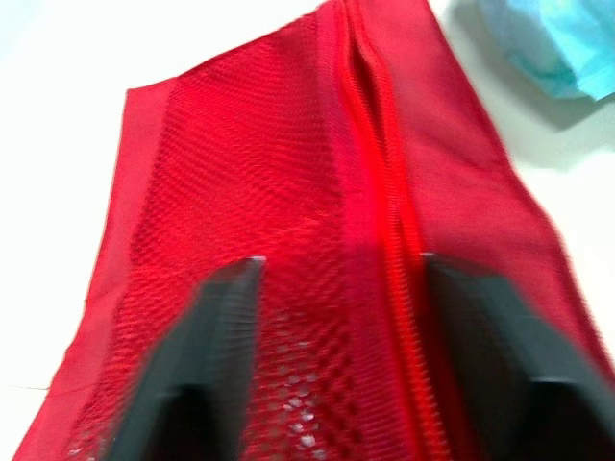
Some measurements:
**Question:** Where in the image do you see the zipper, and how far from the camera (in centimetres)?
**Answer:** (390, 222), 9.7 cm

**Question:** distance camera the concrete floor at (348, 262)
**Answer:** Concrete floor not visible.

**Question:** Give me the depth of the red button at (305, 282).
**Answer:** Not visible.

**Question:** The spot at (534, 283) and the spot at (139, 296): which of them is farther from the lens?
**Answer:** The spot at (139, 296).

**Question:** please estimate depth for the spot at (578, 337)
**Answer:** 8.7 cm.

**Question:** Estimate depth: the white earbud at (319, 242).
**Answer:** White earbud not visible.

